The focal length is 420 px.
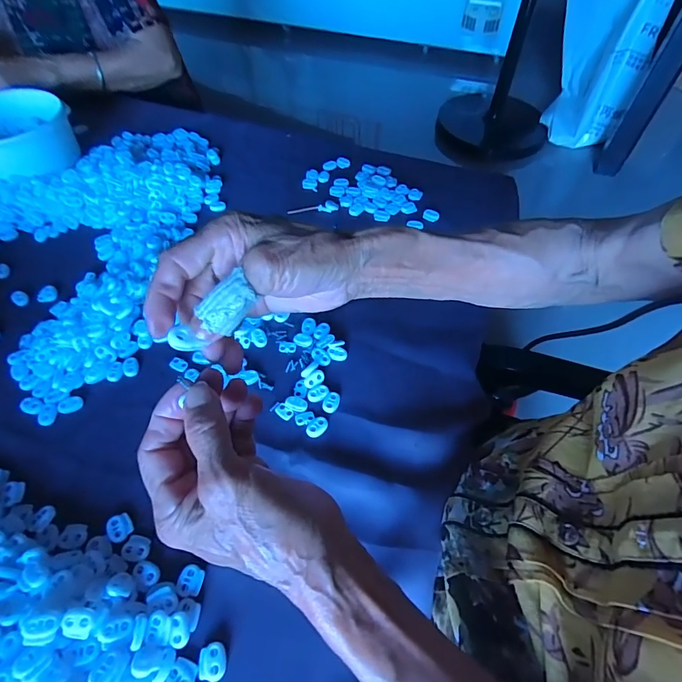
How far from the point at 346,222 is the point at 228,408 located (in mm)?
402

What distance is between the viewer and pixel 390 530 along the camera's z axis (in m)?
0.35

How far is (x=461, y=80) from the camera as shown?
1945 millimetres

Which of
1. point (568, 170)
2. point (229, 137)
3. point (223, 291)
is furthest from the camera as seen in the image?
point (568, 170)

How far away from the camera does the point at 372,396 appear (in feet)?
1.41

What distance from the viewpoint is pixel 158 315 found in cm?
21.7

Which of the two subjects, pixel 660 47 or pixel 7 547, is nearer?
pixel 7 547

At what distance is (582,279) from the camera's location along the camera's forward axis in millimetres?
320

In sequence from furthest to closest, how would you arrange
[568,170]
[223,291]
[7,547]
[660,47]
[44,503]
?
[568,170] > [660,47] > [44,503] > [7,547] > [223,291]

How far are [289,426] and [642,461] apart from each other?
0.910 feet

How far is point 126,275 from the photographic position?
0.47 metres

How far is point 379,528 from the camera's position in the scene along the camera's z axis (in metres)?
0.35

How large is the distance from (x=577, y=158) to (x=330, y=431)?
5.412 ft

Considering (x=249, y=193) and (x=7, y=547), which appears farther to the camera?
(x=249, y=193)

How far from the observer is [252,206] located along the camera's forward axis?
0.59 m

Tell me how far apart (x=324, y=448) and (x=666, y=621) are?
0.859 ft

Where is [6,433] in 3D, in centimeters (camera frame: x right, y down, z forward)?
(-31.4, 8.7, 39.0)

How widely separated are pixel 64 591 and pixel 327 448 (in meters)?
0.22

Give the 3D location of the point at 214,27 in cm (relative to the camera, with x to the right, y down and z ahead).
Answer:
(-59.5, -147.4, 195.3)

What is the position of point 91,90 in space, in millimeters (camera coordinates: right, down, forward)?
(-415, -418, 692)

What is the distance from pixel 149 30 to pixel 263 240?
69.1cm

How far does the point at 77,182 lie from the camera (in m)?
0.56

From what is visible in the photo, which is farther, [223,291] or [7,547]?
[7,547]
